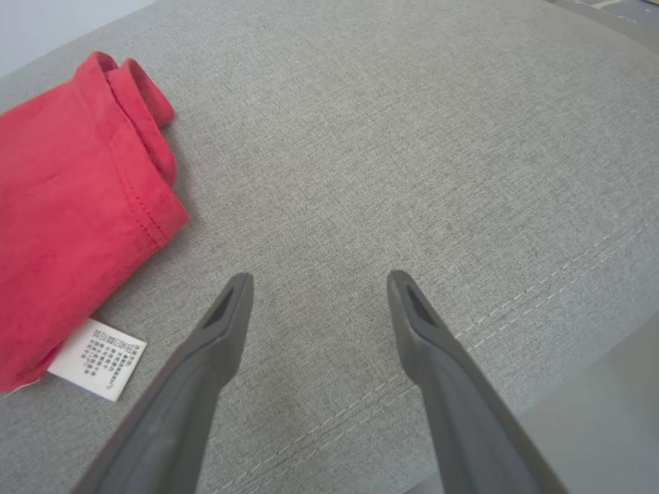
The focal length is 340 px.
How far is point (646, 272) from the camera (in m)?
0.162
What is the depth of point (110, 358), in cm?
13.7
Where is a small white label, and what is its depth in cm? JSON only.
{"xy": [98, 357], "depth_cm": 13.7}
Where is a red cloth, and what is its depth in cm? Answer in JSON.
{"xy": [37, 210], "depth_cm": 14.0}
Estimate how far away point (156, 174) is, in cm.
13.7
